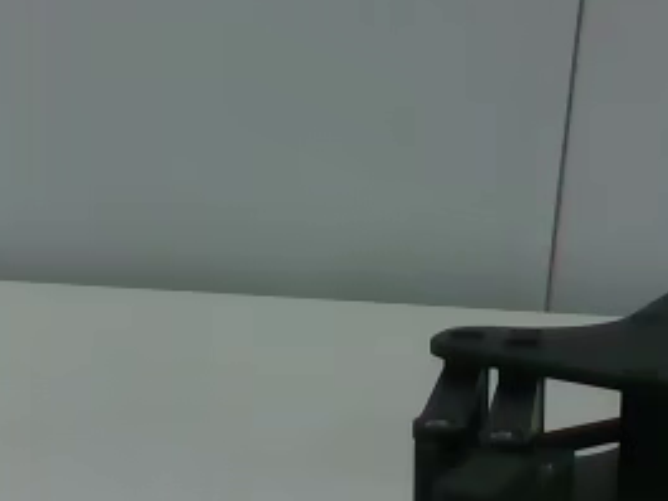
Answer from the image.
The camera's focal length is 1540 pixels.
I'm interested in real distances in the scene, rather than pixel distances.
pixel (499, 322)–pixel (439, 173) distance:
3.2 inches.
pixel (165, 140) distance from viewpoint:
30.5 inches.
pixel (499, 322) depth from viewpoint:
30.7 inches.
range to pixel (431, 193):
30.9 inches.
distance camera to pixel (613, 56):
29.8 inches.
